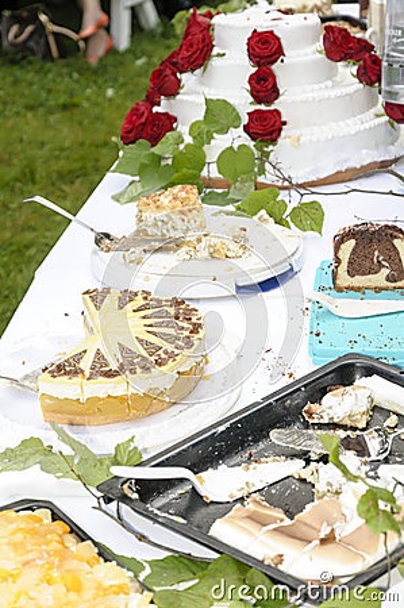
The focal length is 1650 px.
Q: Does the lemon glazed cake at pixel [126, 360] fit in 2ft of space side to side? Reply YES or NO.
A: YES
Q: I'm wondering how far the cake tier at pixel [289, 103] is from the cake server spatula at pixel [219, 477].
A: approximately 4.0ft
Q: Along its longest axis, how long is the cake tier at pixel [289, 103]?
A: approximately 1.3ft
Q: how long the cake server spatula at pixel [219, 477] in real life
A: approximately 0.7ft
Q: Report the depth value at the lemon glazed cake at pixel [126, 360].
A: approximately 6.8ft
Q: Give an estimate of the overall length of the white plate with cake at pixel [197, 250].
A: approximately 1.1ft
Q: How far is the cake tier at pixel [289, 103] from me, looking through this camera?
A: approximately 9.7ft
